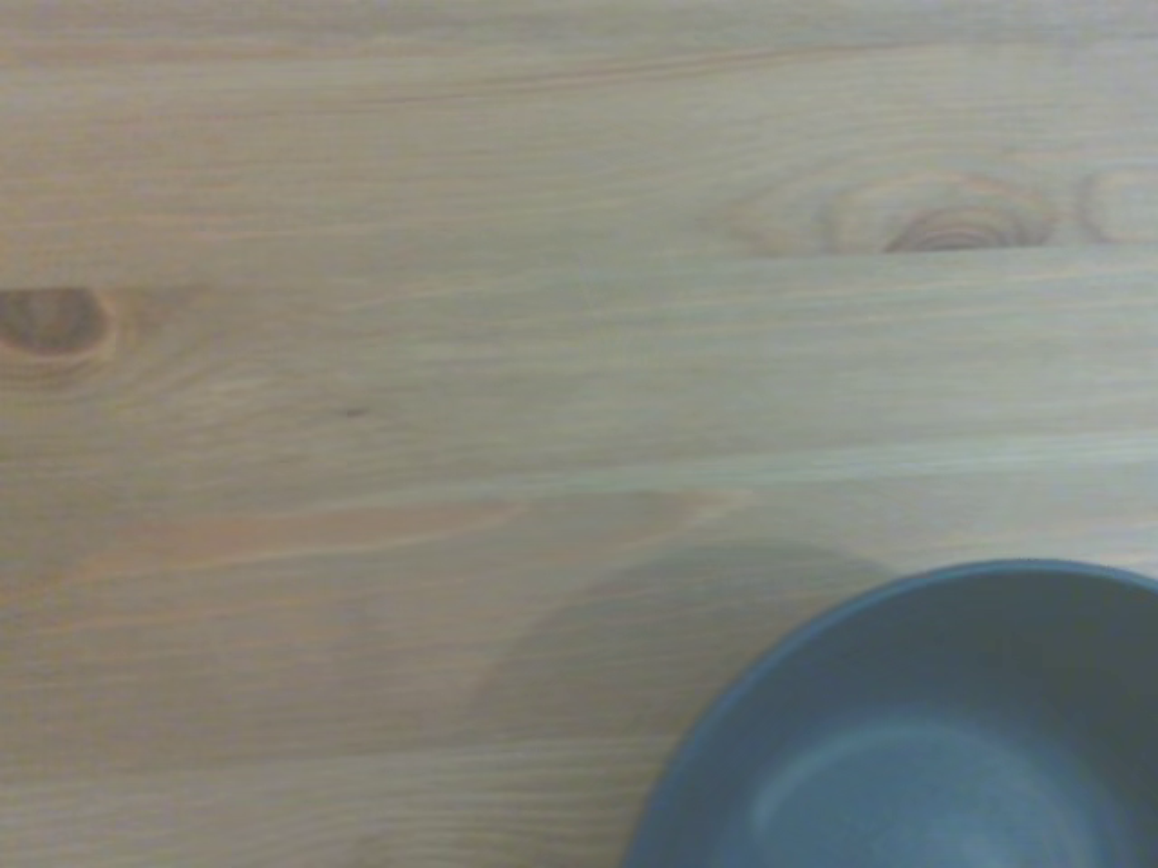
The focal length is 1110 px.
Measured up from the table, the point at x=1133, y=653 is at 3 cm.
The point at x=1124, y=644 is 3 cm above the table.
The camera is 21 cm above the table.
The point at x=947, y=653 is 2 cm above the table.
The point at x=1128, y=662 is 3 cm above the table.
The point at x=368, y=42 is 0 cm above the table.
